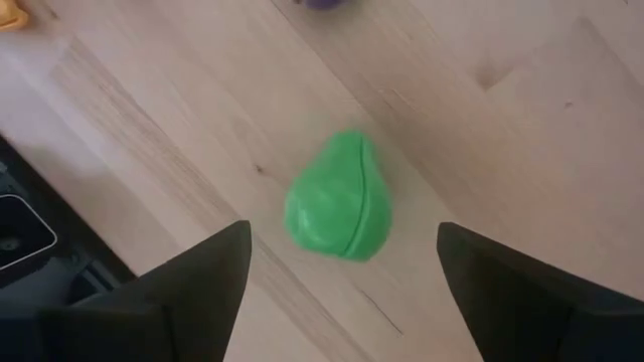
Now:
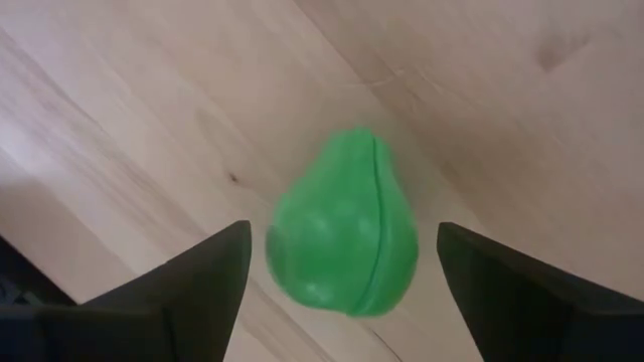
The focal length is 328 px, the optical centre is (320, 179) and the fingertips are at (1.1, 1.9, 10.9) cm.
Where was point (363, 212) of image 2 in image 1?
[352, 189]
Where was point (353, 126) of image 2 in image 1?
[347, 129]
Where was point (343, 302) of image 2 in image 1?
[335, 248]
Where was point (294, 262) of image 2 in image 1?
[304, 221]
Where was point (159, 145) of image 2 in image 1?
[205, 144]
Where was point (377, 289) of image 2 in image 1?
[358, 240]
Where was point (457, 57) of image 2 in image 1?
[421, 80]
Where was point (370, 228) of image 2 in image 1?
[356, 199]
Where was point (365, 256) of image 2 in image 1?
[351, 219]
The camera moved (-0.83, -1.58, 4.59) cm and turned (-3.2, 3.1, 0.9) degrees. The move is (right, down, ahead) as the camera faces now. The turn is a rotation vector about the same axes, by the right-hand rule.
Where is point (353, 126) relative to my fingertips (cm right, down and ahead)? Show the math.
Same point in image 1: (347, 129)
Lens distortion: small
Corrected for the turn = (347, 129) rotated by (3.2, -3.1, -0.9) degrees = (328, 110)
Disparity in x = 328 − 353 = -25 px
Pixels from centre = 328 − 320 = 8 px
Depth = (focal length × move right − pixels from centre × move ahead) / disparity = (328 × (-0.83) − 8 × 4.59) / (-25) = (-272.24 − 36.72) / (-25) = -308.96 / (-25) = 12.4 cm
Right of the camera = (x − centre x) × depth / focal length = (353 − 320) × 12.4 / 328 = 1.2 cm
Down from the camera = (y − centre y) × depth / focal length = (126 − 179) × 12.4 / 328 = -2.0 cm
Offset = (right, down, depth) − fingertips = (1.2, -2.0, 12.4) − (1.1, 1.9, 10.9) = (0.1, -3.9, 1.5) cm
Is that point where the fingertips would close? no
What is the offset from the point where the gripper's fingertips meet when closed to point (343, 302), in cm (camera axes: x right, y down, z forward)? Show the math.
Same point in image 1: (335, 248)
Lens distortion: small
Corrected for the turn = (335, 248) rotated by (3.2, -3.1, -0.9) degrees = (318, 229)
Disparity in y = 229 − 302 = -73 px
Pixels from centre = 229 − 179 = 50 px
Depth = (focal length × move down − pixels from centre × move ahead) / disparity = (328 × (-1.58) − 50 × 4.59) / (-73) = (-518.24 − 229.5) / (-73) = -747.74 / (-73) = 10.2 cm
Right of the camera = (x − centre x) × depth / focal length = (343 − 320) × 10.2 / 328 = 0.7 cm
Down from the camera = (y − centre y) × depth / focal length = (302 − 179) × 10.2 / 328 = 3.8 cm
Offset = (right, down, depth) − fingertips = (0.7, 3.8, 10.2) − (1.1, 1.9, 10.9) = (-0.4, 1.9, -0.7) cm
Is that point where the fingertips would close? maybe
